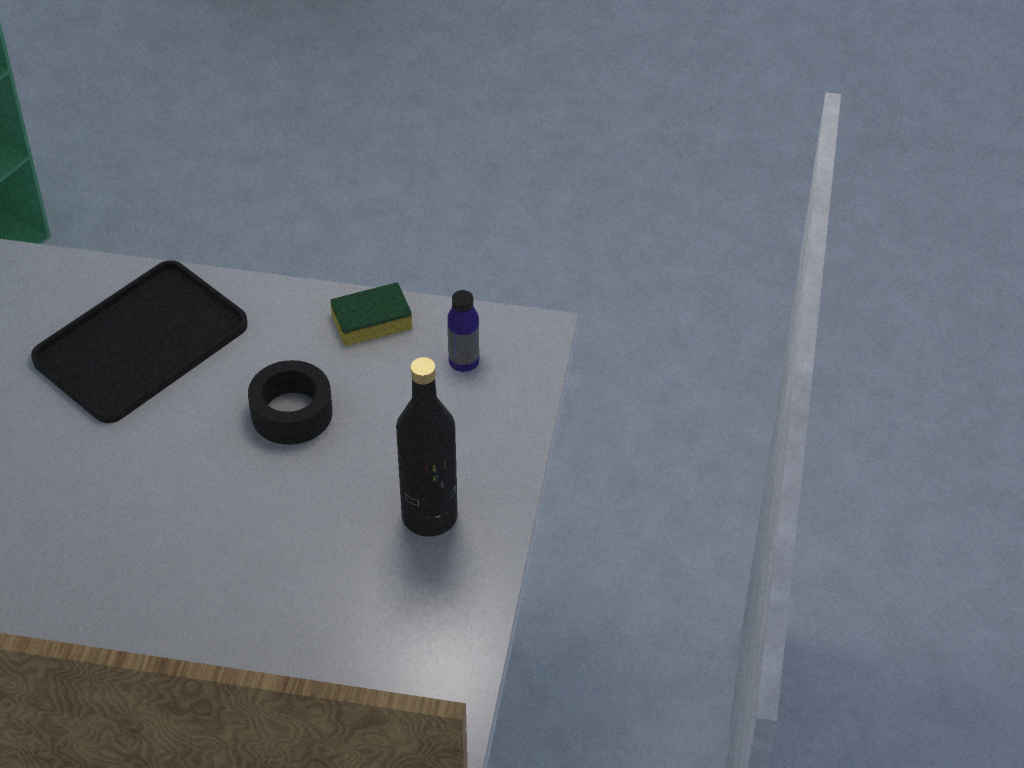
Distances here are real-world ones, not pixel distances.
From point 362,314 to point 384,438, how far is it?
0.692ft

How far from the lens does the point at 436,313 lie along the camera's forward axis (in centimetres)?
298.5

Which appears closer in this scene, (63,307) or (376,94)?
(63,307)

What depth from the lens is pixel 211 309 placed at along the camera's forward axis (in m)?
2.984

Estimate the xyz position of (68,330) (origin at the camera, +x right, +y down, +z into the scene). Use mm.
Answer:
(-646, -78, 2946)

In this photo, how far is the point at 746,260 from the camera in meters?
4.126

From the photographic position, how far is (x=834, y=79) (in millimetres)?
4499

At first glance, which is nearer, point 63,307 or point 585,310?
point 63,307

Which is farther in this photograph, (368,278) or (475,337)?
(368,278)

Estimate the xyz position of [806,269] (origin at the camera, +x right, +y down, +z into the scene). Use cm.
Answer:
(35.0, -13.6, 240.1)

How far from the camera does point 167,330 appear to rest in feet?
9.699

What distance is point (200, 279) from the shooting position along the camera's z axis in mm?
3008

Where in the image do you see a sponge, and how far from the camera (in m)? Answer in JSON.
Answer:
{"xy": [371, 314], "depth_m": 2.935}

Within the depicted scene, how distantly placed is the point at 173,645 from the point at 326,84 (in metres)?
2.133

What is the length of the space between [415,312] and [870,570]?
43.13 inches

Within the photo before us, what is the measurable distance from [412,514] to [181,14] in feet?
7.521

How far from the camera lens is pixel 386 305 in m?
2.946

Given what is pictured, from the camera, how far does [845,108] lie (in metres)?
4.435
